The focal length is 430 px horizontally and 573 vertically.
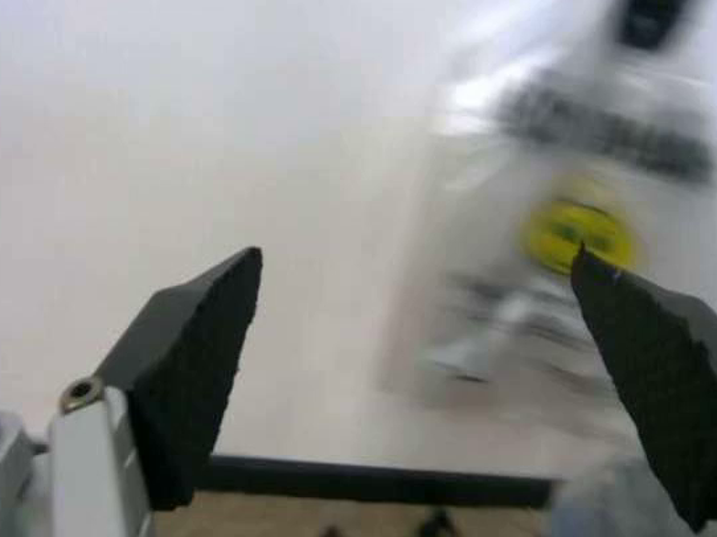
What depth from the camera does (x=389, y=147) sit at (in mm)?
417

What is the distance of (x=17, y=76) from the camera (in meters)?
0.379

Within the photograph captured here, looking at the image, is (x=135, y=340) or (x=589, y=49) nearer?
(x=135, y=340)

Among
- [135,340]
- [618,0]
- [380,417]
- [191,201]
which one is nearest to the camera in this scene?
[135,340]

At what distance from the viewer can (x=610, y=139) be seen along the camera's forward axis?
0.394 metres

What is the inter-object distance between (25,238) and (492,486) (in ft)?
2.026

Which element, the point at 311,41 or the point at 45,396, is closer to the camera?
the point at 311,41

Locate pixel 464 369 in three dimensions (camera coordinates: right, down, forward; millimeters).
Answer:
(115, 82, 461)

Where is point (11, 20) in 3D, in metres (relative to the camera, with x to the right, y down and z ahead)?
(-0.281, -0.151, 0.362)

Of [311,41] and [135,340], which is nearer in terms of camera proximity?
[135,340]

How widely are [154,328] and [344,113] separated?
0.335 meters

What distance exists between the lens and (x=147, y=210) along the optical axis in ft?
1.419

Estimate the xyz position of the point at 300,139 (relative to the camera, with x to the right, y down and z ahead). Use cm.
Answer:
(-5.4, -9.2, 41.0)

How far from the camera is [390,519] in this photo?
0.611 m

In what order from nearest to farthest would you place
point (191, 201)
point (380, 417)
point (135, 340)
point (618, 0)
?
point (135, 340), point (618, 0), point (191, 201), point (380, 417)

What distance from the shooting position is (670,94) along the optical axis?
0.372m

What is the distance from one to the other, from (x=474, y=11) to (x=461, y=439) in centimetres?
40.3

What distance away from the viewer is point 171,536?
1.764ft

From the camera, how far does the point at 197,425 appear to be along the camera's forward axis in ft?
0.306

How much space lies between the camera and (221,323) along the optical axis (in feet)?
0.344

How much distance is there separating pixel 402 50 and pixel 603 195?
222 mm

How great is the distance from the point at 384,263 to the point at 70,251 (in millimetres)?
318

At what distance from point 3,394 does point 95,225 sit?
0.218 meters
